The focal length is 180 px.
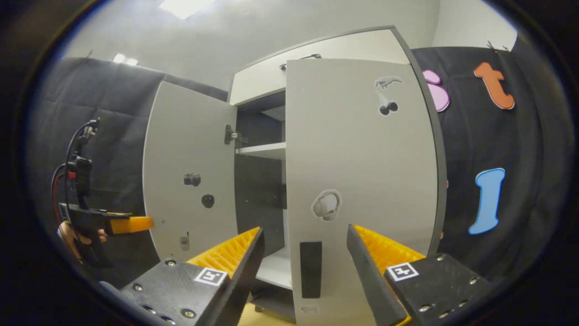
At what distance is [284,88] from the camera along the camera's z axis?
1.374 ft

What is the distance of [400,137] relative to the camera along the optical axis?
243 mm

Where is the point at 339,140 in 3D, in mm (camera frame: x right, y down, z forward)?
(76, -38, 261)

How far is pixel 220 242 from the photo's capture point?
42.5 centimetres

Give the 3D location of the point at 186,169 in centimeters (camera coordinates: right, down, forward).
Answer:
(-24.7, 2.0, 37.6)

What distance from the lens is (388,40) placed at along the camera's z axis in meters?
0.275

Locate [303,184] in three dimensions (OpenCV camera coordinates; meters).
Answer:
(0.021, 0.037, 0.267)

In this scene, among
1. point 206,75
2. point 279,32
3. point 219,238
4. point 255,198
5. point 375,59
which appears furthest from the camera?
point 279,32

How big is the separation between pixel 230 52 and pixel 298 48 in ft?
2.873

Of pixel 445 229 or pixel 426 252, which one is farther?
pixel 445 229

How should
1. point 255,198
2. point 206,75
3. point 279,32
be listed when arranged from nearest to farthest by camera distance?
1. point 255,198
2. point 206,75
3. point 279,32

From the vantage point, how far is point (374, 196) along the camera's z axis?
0.248 m

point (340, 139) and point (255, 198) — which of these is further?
point (255, 198)

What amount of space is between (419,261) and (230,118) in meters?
0.548

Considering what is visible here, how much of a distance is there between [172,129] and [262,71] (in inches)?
12.44

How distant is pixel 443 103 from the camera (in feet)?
1.504

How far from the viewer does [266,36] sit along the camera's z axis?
102.8cm

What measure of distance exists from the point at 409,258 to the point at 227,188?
0.474 m

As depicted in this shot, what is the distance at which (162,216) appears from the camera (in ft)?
1.003

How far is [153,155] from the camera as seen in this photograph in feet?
0.998

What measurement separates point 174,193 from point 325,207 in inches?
12.95

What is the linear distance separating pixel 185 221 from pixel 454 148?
0.880m

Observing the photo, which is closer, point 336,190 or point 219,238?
point 336,190
